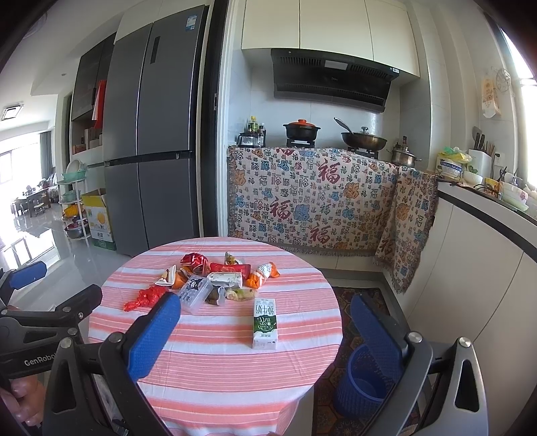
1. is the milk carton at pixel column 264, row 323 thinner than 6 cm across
yes
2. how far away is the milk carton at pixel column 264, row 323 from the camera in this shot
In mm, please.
Approximately 370 mm.
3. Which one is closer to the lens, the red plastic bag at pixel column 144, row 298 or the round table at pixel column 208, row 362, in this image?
The round table sits closer.
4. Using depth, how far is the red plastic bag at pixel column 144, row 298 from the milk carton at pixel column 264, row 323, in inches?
Close to 10.9 in.
